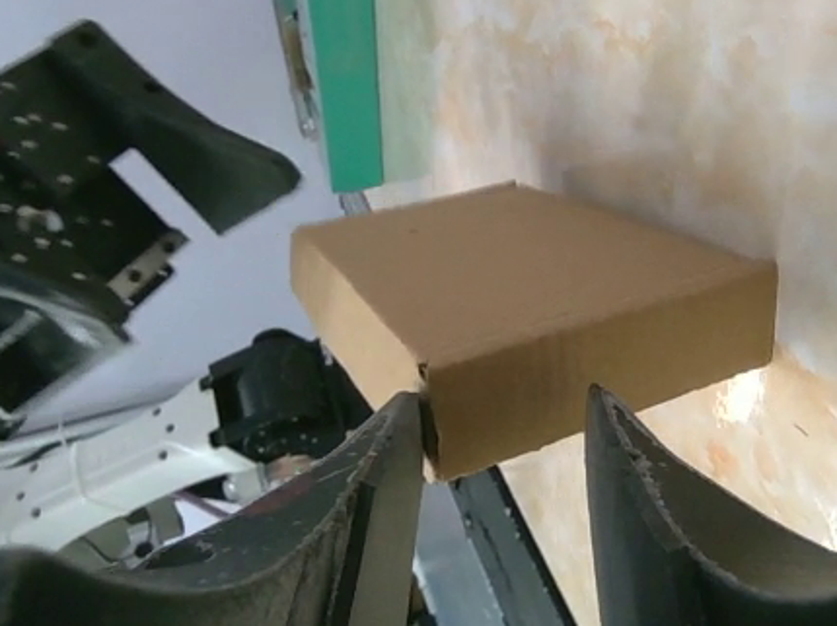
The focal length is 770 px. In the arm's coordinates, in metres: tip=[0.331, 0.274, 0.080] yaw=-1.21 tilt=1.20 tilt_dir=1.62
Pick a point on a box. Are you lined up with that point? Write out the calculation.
Box: pixel (497, 300)
Spot straight below the gripper: (521, 401)
Offset right in the image ≈ -0.026 m
Offset up in the image ≈ 0.007 m
Image right, in the arm's axes = (cos(yaw), sin(yaw)) = (cos(-1.21), sin(-1.21)) = (0.353, -0.936)
Image up, in the arm's axes = (-sin(yaw), cos(yaw)) = (0.936, 0.353)
Move = offset right × image right + offset up × image up = -0.026 × (0.353, -0.936) + 0.007 × (0.936, 0.353) = (-0.003, 0.027) m
New position = tip + move = (0.331, 0.274) + (-0.003, 0.027) = (0.328, 0.301) m
Distance to move = √((-0.003)² + 0.027²) = 0.027 m
Lined up (within 0.02 m)? 0.027 ≥ 0.02, so no
